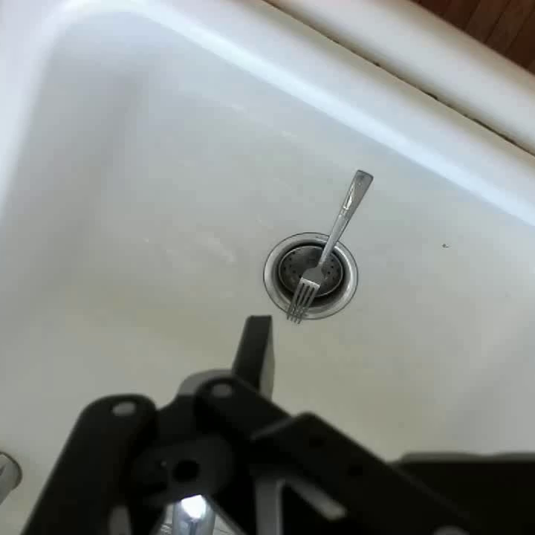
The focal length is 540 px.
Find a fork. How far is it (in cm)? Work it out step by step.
Pixel: (313, 277)
Edges: (291, 320), (367, 173)
Span in pixels = √((367 − 291)² + (320 − 173)²) = 165 px
Real span ≈ 20.8 cm
Depth = focal length × real span / span in pixels = 540 × 20.8 / 165 = 68.1 cm
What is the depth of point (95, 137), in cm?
54.6
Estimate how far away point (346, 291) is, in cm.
68.1
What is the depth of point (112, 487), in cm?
8.7
